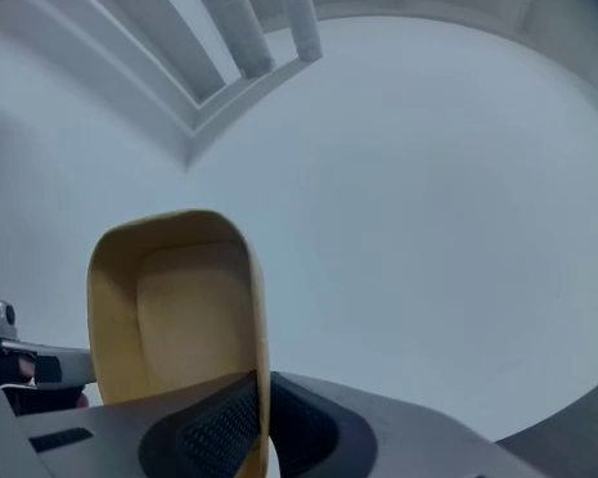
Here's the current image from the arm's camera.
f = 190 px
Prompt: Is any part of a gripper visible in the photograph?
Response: Yes, it is.

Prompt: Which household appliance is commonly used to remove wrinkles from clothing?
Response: An iron

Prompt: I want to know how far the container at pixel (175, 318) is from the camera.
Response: ~10.7 cm

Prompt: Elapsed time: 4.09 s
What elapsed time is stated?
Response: 4.09 s

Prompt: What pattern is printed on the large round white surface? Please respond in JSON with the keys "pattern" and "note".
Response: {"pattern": null, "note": "The large white surface is plain and has no printed pattern."}

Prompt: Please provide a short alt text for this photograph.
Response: A wrist-mounted camera view shows a gripper holding a tan, open container near a plain white surface.

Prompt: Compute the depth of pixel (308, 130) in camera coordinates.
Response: ~59.8 cm

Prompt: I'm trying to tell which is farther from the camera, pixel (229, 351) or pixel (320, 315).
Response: pixel (320, 315)

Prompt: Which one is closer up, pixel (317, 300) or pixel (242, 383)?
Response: pixel (242, 383)

